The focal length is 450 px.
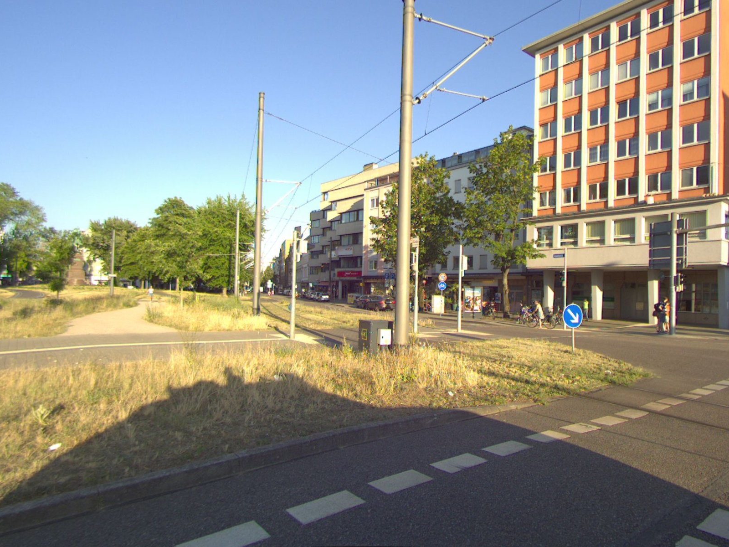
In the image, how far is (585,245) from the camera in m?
34.7

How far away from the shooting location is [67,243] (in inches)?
1053

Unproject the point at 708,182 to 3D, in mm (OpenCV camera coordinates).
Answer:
(22517, -5723, 29309)

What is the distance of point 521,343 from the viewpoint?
11.6 m

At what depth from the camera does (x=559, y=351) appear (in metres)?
10.2

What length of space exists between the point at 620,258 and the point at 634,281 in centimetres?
692

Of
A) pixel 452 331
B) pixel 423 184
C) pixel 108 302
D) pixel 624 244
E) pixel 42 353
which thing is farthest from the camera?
pixel 423 184

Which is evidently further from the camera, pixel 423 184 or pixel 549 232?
pixel 423 184

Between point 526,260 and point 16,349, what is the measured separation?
1440 inches

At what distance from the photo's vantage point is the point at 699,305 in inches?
1360

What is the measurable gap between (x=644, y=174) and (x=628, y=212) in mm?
3504

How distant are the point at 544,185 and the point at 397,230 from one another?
33.1 m

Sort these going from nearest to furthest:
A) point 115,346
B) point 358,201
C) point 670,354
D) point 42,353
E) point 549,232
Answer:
point 42,353, point 115,346, point 670,354, point 549,232, point 358,201

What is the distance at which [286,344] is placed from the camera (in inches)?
373

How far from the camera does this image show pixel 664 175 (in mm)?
31141

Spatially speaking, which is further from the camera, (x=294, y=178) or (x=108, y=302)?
(x=108, y=302)

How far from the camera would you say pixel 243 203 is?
7389 centimetres

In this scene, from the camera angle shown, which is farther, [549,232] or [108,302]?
[549,232]

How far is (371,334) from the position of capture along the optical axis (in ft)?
30.5

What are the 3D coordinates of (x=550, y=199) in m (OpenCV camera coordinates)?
(15.60, -5.92, 37.65)

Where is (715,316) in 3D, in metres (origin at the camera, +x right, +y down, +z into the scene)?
(23.73, 2.81, 30.28)

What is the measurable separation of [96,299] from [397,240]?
30.4 meters

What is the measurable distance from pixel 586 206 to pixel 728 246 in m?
9.44
